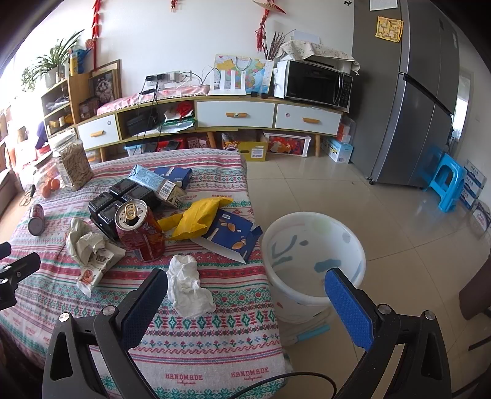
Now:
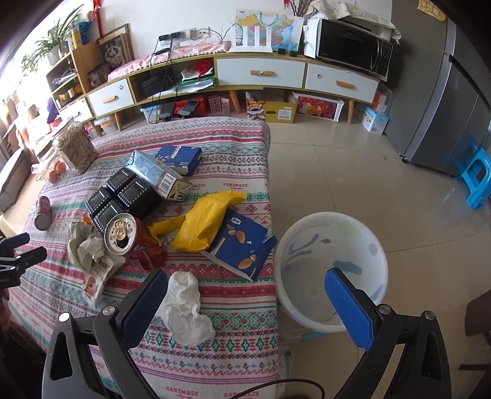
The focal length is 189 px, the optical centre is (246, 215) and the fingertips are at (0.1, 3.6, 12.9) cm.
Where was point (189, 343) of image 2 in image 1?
[191, 315]
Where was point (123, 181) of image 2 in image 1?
[127, 187]
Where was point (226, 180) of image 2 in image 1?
[214, 193]
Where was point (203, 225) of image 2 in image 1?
[200, 215]
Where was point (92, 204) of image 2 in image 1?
[96, 204]
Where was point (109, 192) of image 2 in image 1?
[112, 196]
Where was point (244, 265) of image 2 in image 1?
[237, 247]
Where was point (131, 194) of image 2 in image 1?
[137, 194]
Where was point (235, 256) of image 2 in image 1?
[229, 240]
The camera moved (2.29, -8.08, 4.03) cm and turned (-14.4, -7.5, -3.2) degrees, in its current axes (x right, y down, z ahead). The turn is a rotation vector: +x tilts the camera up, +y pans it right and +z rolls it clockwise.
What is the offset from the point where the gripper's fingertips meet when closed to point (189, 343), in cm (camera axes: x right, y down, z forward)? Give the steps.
Match in image 1: (191, 315)
Lens distortion: too large to triangulate
Estimated depth: about 16.1 cm
Right of the camera: about -6.1 cm
Down from the camera: about 13.5 cm
Offset = (right, down, depth) - fingertips = (-6.1, 13.5, 16.1) - (0.1, 3.6, 12.9) = (-6.2, 9.9, 3.2) cm
Between the fingers? no
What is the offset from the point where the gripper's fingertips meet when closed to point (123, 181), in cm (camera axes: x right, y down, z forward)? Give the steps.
Match in image 1: (127, 187)
Lens distortion: noticeable, but triangulation still works here
Corrected for the turn = (127, 187) rotated by (14.4, 7.5, 3.2) degrees = (155, 133)
Disparity in y = 133 - 181 = -48 px
Pixels from centre = 133 - 215 = -82 px
Depth = (focal length * move down - pixels from centre * move ahead) / disparity = (189 * (-8.08) - (-82) * 4.03) / (-48) = (-1527.12 - (-330.46)) / (-48) = -1196.66 / (-48) = 24.9 cm
Right of the camera: about -19.4 cm
Down from the camera: about -5.4 cm
Offset = (right, down, depth) - fingertips = (-19.4, -5.4, 24.9) - (0.1, 3.6, 12.9) = (-19.5, -9.0, 12.0) cm
Between the fingers? no
